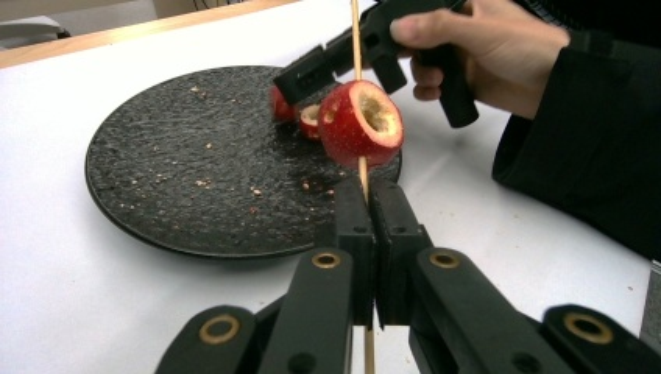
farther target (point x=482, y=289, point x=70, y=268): Point x=70, y=268
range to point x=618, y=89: 0.192 metres
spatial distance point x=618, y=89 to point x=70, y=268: 0.319 metres
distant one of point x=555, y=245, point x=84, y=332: Point x=555, y=245
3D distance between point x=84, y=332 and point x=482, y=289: 0.180 metres
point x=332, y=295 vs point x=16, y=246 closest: Point x=332, y=295
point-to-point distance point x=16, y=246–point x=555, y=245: 0.325 metres
